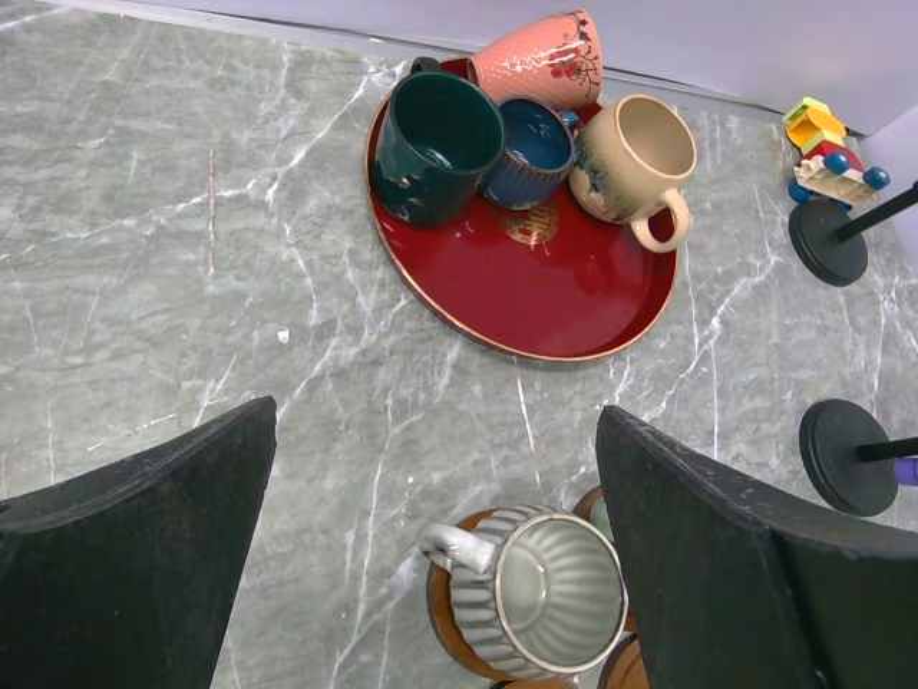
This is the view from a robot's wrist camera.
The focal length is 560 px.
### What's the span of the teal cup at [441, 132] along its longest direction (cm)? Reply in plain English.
It's 11.5 cm long.

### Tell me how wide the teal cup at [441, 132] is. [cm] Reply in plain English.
7.8 cm or so.

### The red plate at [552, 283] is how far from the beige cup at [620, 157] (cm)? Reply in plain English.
It comes to 11.6 cm.

